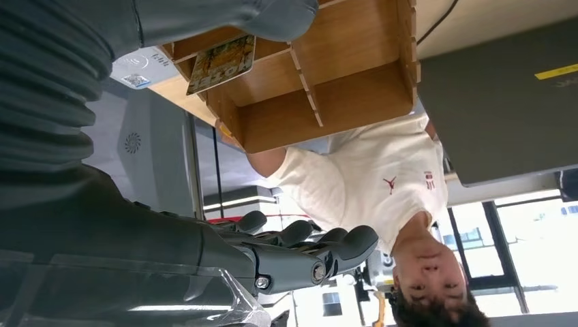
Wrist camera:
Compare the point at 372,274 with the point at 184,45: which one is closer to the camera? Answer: the point at 184,45
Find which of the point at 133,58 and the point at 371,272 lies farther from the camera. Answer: the point at 371,272
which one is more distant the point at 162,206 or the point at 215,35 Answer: the point at 162,206
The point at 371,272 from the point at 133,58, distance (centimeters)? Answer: 178.0 centimetres
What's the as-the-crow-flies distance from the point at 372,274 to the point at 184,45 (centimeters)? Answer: 180.4 centimetres
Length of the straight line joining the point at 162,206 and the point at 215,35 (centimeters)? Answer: 103.1 centimetres
